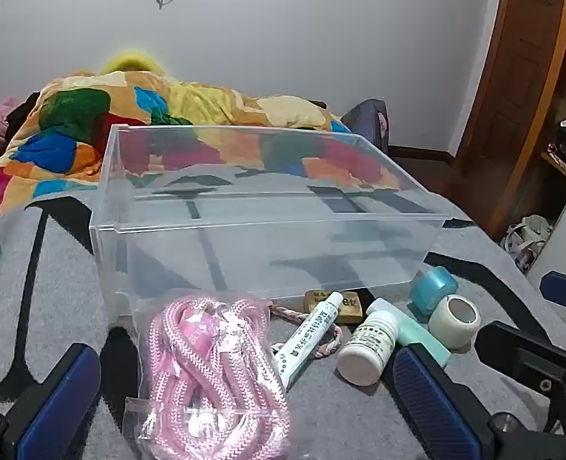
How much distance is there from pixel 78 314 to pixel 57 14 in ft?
5.459

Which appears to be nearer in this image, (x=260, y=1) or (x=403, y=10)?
(x=260, y=1)

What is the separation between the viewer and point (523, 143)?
1.761m

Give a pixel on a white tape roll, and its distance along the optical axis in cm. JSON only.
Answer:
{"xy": [456, 321], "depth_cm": 22.8}

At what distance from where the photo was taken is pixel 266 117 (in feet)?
2.924

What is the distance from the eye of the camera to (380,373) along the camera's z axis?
19.0 centimetres

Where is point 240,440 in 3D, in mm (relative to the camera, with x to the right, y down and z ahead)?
(-17, 95, 139)

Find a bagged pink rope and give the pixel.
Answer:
[216, 387]

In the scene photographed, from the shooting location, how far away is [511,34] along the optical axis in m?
1.674

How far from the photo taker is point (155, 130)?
0.292 metres

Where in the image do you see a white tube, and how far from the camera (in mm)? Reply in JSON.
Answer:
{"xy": [308, 338], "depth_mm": 207}

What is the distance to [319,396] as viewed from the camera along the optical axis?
191 mm

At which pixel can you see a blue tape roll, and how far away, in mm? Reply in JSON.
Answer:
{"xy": [435, 286], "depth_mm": 249}

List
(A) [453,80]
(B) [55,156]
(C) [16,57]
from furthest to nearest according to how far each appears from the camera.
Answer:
(A) [453,80], (C) [16,57], (B) [55,156]

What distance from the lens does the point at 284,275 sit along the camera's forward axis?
0.236 meters

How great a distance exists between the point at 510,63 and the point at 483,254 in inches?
85.69

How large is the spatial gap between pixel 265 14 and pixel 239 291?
169.4 cm

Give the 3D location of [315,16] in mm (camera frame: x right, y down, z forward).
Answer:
(194, -1100, 1590)

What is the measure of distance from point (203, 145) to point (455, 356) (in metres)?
0.281

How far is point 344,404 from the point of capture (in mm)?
188

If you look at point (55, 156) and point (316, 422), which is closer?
point (316, 422)

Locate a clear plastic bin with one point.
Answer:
(271,243)

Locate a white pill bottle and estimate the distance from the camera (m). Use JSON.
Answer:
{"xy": [369, 347], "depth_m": 0.192}
